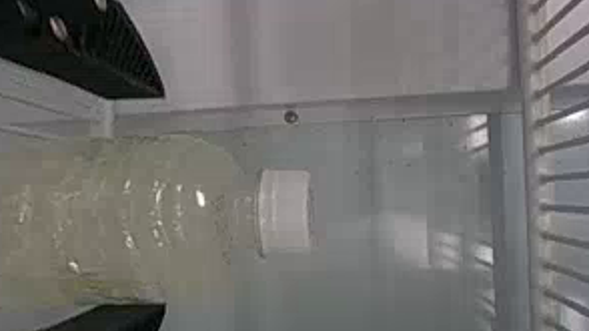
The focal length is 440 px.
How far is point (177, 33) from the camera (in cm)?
29.5
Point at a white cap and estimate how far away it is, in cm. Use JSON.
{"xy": [285, 209], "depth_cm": 14.5}
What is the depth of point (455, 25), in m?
0.276
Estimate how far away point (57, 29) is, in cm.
12.6
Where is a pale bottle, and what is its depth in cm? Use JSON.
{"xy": [173, 217], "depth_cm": 14.2}
